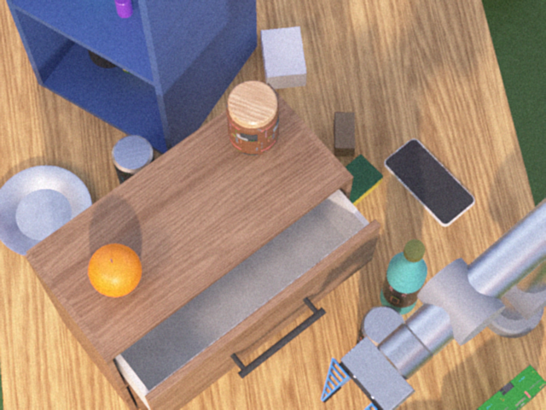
Q: i need the depth for the jar near 252,118
a) 93 centimeters
b) 153 centimeters
A: b)
Q: How far is the phone near 429,182 from the box near 344,134?
a) 36 centimeters
b) 17 centimeters
A: b)
Q: From where this photo was taken, how far away is the phone near 429,182?
a) 195 centimeters
b) 876 centimeters
c) 414 centimeters
d) 1854 centimeters
A: a)
Q: Tell me the distance between the camera and the plate near 38,205.
a) 194 centimeters
b) 318 centimeters
A: a)
Q: the depth at the point at 428,198?
a) 120 centimeters
b) 194 centimeters
A: b)
Q: The box near 344,134: more than 87 centimeters from the lens or not?
a) Yes
b) No
A: a)
